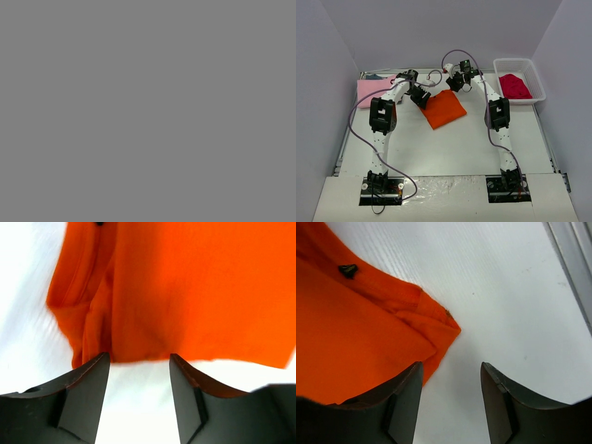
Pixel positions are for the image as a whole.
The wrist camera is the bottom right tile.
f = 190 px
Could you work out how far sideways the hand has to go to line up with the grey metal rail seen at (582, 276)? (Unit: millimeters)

Lining my fingers up with the grey metal rail seen at (582, 276) takes a sideways move of 153 mm to the right.

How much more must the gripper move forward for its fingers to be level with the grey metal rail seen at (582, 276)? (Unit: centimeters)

Along the gripper's pointing direction, the grey metal rail seen at (582, 276) lies ahead of the fingertips by 12.0 cm.

